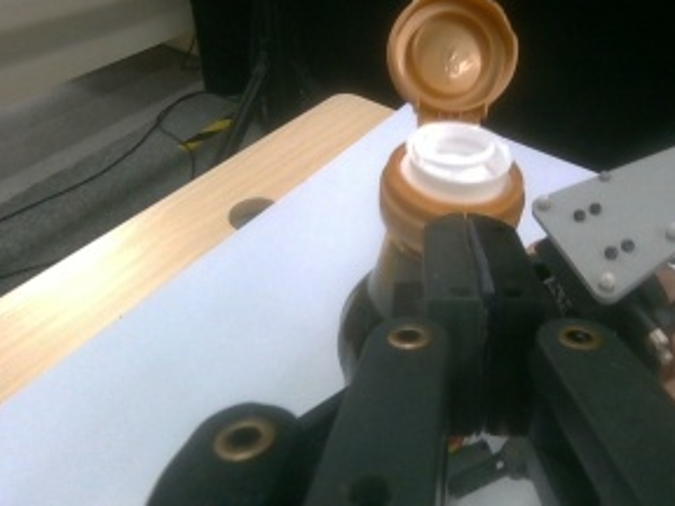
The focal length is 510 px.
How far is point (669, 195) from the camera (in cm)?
19.2
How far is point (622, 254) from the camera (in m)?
0.180
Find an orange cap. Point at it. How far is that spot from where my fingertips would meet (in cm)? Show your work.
Where the fingertips would meet: at (458, 258), depth: about 11.4 cm
Orange cap: at (451, 43), depth: about 16.1 cm
Ahead = object depth - fingertip depth = 16.1 - 11.4 = 4.7 cm
Right of the fingertips: about 0.2 cm
Down from the fingertips: about -6.5 cm
Distance = sqrt(ahead^2 + right^2 + down^2) = sqrt(4.7^2 + 0.2^2 + (-6.5)^2) = 8.0 cm
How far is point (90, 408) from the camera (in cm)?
31.1
